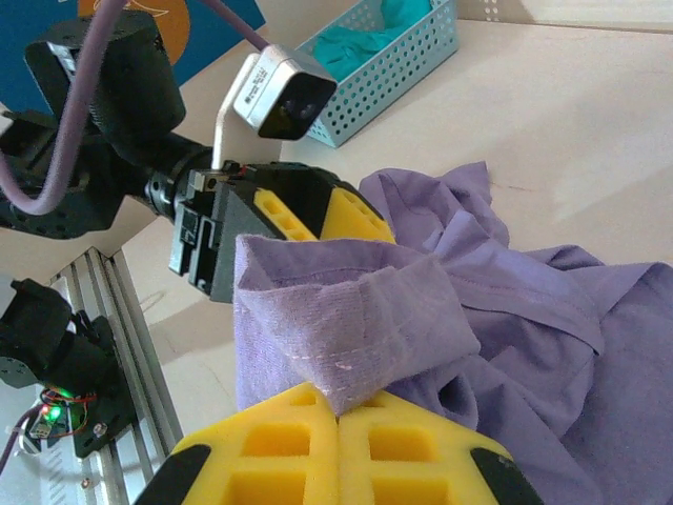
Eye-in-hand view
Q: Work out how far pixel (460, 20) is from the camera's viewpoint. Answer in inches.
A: 28.1 inches, roughly.
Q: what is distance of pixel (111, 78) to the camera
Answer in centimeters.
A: 21.7 centimeters from the camera.
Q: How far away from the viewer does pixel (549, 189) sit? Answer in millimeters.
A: Roughly 409 millimeters from the viewpoint.
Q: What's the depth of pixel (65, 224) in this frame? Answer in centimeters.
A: That's 27.5 centimeters.
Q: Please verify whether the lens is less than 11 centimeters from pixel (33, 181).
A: No
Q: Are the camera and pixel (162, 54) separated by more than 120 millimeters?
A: Yes
